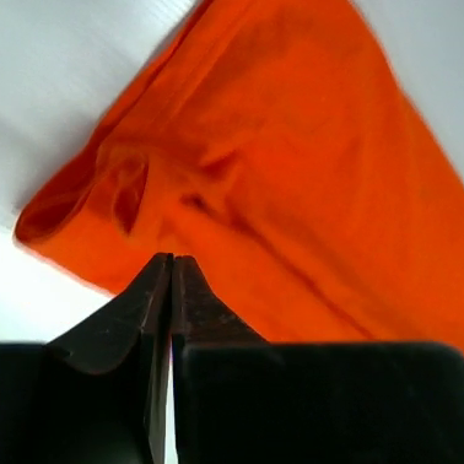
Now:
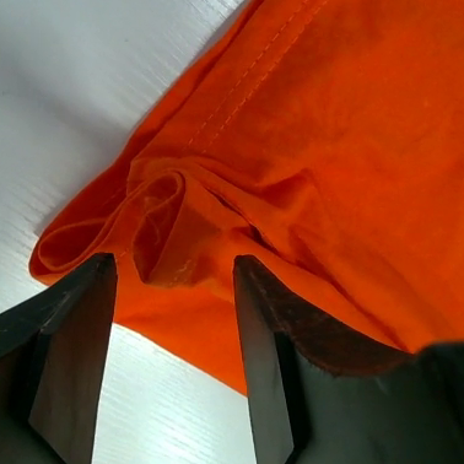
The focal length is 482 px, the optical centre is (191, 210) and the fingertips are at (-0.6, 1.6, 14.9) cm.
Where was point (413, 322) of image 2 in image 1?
[325, 271]
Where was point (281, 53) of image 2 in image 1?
[213, 60]
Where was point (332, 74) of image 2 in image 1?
[252, 76]
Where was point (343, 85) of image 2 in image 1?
[261, 85]
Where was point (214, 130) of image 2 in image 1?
[163, 121]
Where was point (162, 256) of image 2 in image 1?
[138, 217]
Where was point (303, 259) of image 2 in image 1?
[237, 222]
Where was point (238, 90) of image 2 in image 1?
[181, 89]
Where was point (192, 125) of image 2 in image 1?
[145, 118]
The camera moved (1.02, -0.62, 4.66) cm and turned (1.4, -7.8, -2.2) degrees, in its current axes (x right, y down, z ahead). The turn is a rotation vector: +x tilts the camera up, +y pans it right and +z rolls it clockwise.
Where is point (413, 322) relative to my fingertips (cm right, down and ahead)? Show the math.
Match in image 1: (325, 271)
Lens distortion: small
With the camera's turn undone = (325, 271) rotated by (-1.4, 7.8, 2.2) degrees = (397, 293)
Disparity in y = 293 − 322 = -29 px
Pixels from centre = 293 − 210 = 83 px
Depth = (focal length × move down − pixels from centre × move ahead) ÷ disparity = (482 × (-0.62) − 83 × 4.66) ÷ (-29) = (-298.84 − 386.78) ÷ (-29) = -685.62 ÷ (-29) = 23.6 cm
Right of the camera = (x − centre x) × depth ÷ focal length = (413 − 191) × 23.6 ÷ 482 = 10.9 cm
Down from the camera = (y − centre y) × depth ÷ focal length = (322 − 210) × 23.6 ÷ 482 = 5.5 cm
From the fingertips = (right, down, depth) − fingertips = (10.9, 5.5, 23.6) − (-0.6, 1.6, 14.9) = (11.5, 3.9, 8.7) cm
Between the fingers? no
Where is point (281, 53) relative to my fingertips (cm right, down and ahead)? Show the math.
Match in image 1: (213, 60)
Lens distortion: small
With the camera's turn undone = (213, 60) rotated by (-1.4, 7.8, 2.2) degrees = (285, 73)
Disparity in y = 73 − 53 = 20 px
Pixels from centre = 73 − 210 = -137 px
Depth = (focal length × move down − pixels from centre × move ahead) ÷ disparity = (482 × (-0.62) − (-137) × 4.66) ÷ 20 = (-298.84 − (-638.42)) ÷ 20 = 339.58 ÷ 20 = 17.0 cm
Right of the camera = (x − centre x) × depth ÷ focal length = (281 − 191) × 17.0 ÷ 482 = 3.2 cm
Down from the camera = (y − centre y) × depth ÷ focal length = (53 − 210) × 17.0 ÷ 482 = -5.5 cm
From the fingertips = (right, down, depth) − fingertips = (3.2, -5.5, 17.0) − (-0.6, 1.6, 14.9) = (3.8, -7.1, 2.1) cm
Between the fingers? no
